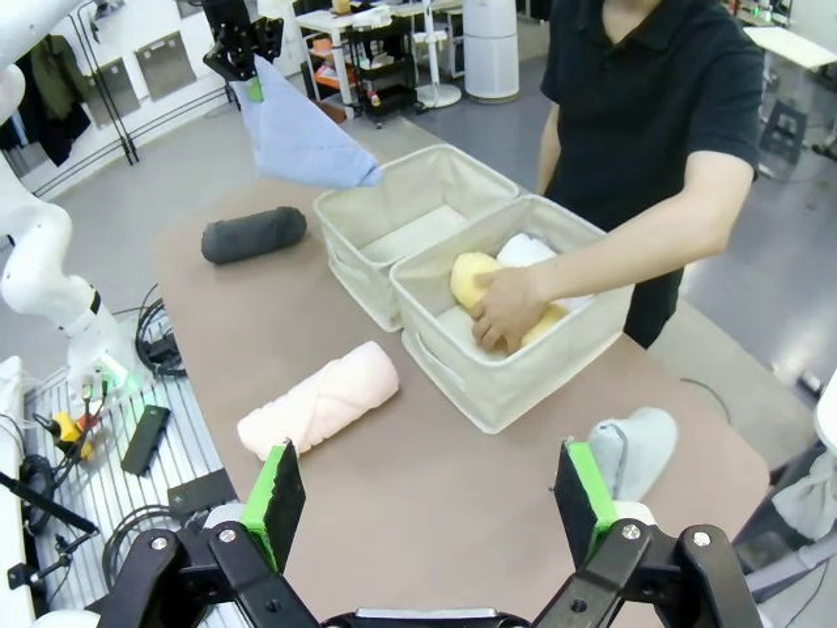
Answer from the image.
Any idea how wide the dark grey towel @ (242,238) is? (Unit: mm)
About 76mm across.
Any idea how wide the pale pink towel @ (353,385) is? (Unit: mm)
About 78mm across.
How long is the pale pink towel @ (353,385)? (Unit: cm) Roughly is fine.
I'd guess 22cm.
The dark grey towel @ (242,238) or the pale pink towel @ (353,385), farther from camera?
The dark grey towel is further away.
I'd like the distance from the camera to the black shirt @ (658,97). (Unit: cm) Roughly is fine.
The depth is 54cm.
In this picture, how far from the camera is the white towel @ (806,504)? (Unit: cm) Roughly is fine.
Somewhere near 82cm.
